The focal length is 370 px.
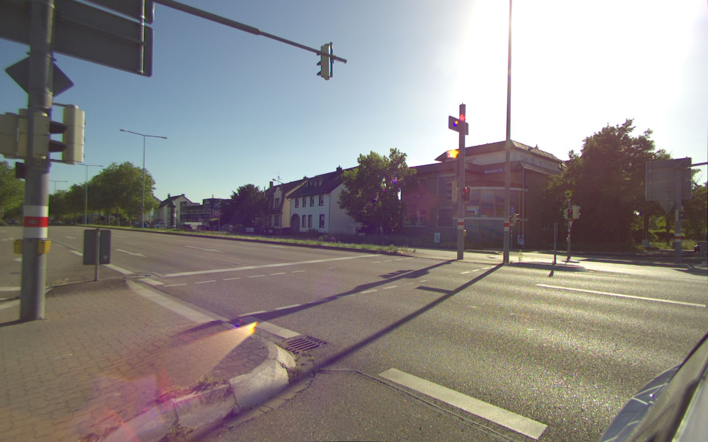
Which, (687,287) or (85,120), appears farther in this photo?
(687,287)

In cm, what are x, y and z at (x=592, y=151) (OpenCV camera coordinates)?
(2560, -662, 3857)

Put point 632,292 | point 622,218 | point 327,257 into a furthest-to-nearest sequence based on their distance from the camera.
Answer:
point 622,218, point 327,257, point 632,292

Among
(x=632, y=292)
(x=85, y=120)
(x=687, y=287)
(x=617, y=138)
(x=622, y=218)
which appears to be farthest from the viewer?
(x=622, y=218)

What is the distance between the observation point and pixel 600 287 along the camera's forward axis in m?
8.45

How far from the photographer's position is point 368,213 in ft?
146

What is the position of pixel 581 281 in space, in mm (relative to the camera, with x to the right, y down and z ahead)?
(5853, 1565, 9224)

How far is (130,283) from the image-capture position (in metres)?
7.98

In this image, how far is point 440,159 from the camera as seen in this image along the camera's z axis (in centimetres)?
5333

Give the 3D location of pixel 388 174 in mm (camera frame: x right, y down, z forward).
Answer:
(4668, -4820, 43286)

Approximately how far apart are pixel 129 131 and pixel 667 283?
170 feet

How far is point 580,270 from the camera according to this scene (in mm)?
11282

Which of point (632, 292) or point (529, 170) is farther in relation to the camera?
point (529, 170)

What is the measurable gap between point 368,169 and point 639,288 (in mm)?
35592

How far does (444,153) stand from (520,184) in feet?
47.2

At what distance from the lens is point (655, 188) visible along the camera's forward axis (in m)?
21.3

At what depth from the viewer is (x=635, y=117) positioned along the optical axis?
37.2m

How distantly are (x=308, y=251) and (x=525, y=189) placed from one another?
3194 cm

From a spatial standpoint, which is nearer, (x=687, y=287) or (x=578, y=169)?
(x=687, y=287)

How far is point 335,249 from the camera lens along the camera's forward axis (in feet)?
60.3

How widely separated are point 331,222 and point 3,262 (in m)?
40.2

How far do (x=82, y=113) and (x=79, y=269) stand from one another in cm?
711

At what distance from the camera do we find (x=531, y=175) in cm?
4262
